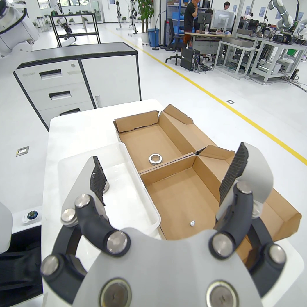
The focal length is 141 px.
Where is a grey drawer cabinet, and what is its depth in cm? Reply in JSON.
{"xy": [80, 76], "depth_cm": 92.4}
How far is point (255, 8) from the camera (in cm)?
451.9
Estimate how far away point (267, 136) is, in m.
1.794
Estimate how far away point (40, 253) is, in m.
0.590
